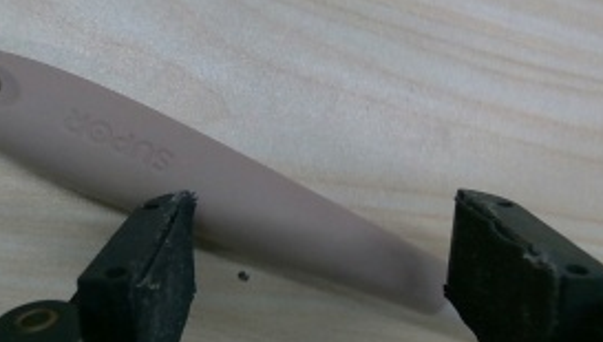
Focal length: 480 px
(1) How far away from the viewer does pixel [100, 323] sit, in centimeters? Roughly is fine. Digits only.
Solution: 6
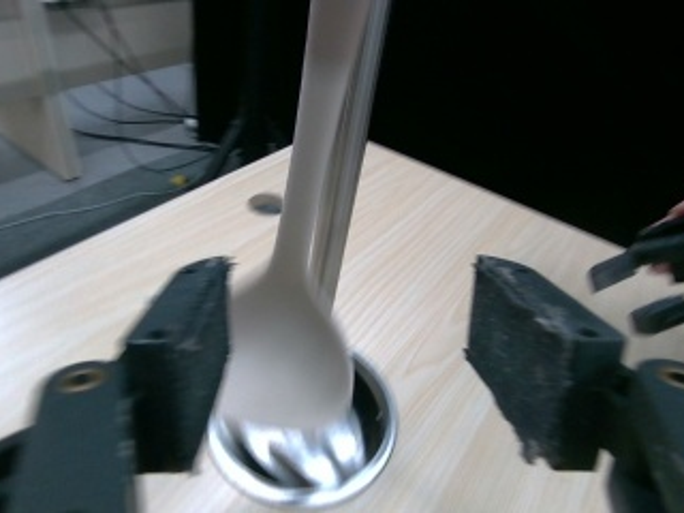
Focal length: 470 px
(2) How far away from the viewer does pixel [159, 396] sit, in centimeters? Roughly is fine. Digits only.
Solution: 7
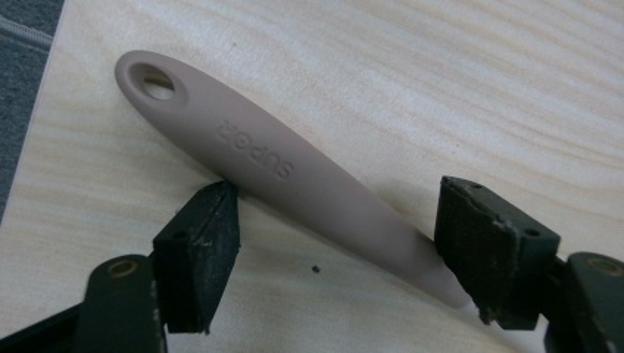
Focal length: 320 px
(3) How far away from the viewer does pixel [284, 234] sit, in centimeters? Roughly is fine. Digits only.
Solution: 11
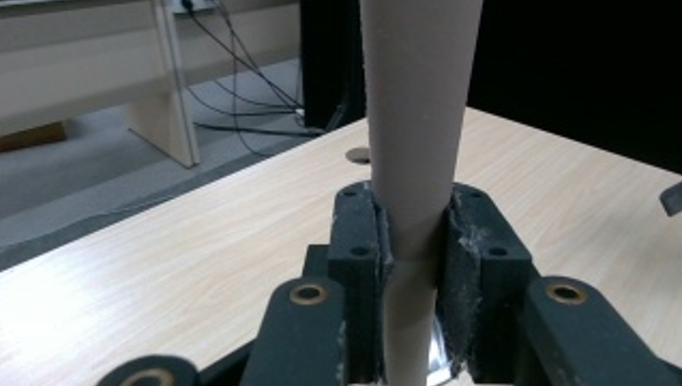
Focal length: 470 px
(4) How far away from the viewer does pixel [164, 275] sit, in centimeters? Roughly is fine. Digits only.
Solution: 44
